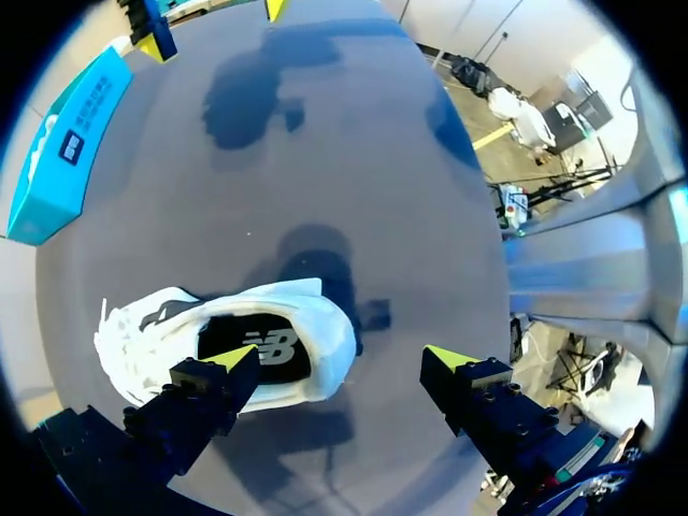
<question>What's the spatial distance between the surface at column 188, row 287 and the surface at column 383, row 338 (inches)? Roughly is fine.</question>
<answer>~8 inches</answer>
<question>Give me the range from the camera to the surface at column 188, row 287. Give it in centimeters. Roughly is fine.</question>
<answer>~20 centimeters</answer>
